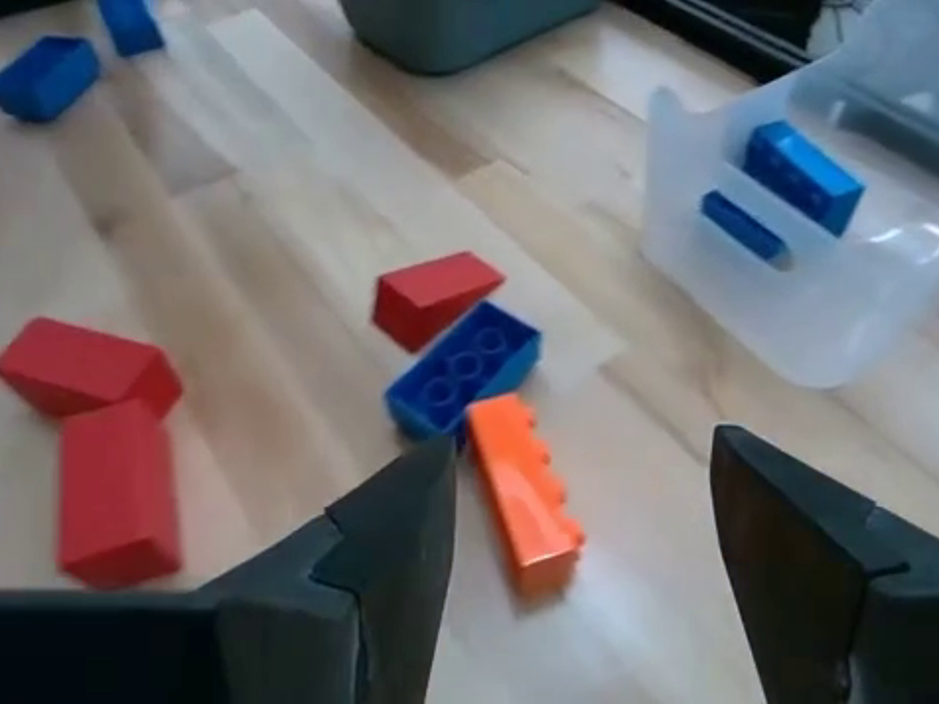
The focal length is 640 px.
Which way, right or left in the image, would the red block seen at (73, 369) be shoved if the blue block seen at (478, 365) were pushed straight into it?
A) left
B) right
A)
After rotating the image 180 degrees, does the red block seen at (73, 369) appear to the left of the orange block seen at (511, 454)?
A) yes
B) no
B)
